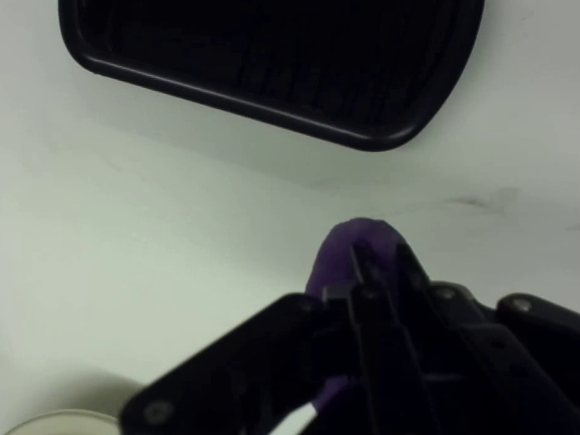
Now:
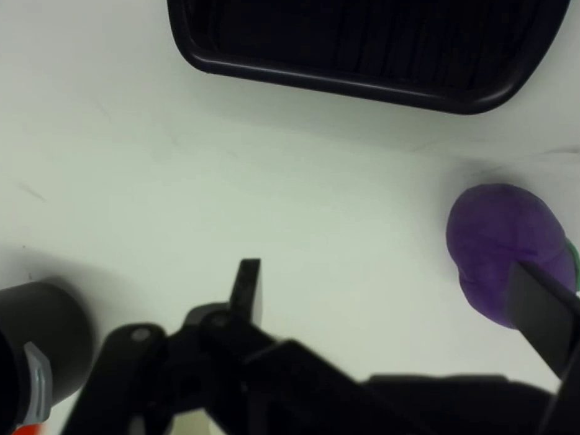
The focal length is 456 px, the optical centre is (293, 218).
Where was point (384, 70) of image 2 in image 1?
[289, 97]
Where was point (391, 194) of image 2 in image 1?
[288, 230]
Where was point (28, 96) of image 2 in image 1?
out of view
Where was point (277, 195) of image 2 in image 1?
[163, 219]
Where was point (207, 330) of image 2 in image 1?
on the gripper
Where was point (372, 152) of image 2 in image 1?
[271, 182]
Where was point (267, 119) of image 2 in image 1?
[161, 134]
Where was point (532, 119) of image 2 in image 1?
[433, 165]
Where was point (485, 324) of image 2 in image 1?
hidden
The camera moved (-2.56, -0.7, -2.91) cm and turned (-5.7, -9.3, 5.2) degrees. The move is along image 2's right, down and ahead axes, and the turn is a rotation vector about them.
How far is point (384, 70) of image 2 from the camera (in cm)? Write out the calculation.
In image 1: (289, 97)
Lens distortion: small
Corrected for the turn = (289, 97) rotated by (5.7, 9.3, -5.2) degrees = (351, 43)
Parallax in x = 351 - 384 = -33 px
Pixels from centre = 351 - 293 = 58 px
Depth = (focal length * move right - pixels from centre * move ahead) / parallax = (456 * (-2.56) - 58 * (-2.91)) / (-33) = (-1167.36 - (-168.78)) / (-33) = -998.58 / (-33) = 30.3 cm
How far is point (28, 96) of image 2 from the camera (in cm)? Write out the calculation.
In image 1: out of view, so can't triangulate
Depth by eye ~ 39.9 cm
